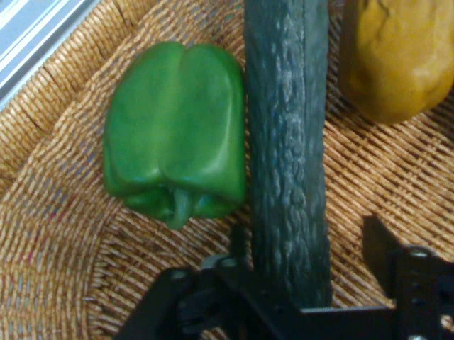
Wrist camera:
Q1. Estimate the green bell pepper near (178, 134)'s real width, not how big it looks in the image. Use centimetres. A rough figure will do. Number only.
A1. 6

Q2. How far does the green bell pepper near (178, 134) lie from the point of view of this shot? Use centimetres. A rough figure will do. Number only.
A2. 19

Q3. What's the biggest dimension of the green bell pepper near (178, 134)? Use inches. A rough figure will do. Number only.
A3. 4

